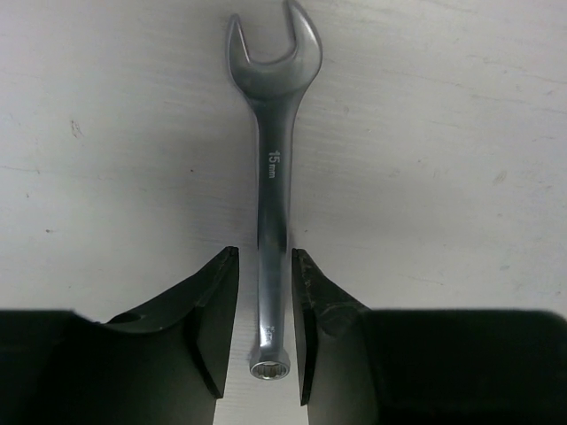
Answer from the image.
### Does the small silver wrench @ column 275, row 159 lie beyond 30 cm of the camera? Answer yes or no.
No.

### Say the depth of the surface at column 373, row 281.
Roughly 17.1 cm.

### How much distance separates the camera from the surface at column 160, row 130?
Roughly 12.6 cm.

### Check: the surface at column 498, row 185 nearer than 7.8 cm to camera? Answer yes or no.
No.

### Ranking the surface at column 503, row 91 and the surface at column 150, row 216 by distance from the camera, which comes out farther?
The surface at column 150, row 216.

### How far is the surface at column 477, row 173 from me, looking through this camera?
Roughly 14.0 cm.

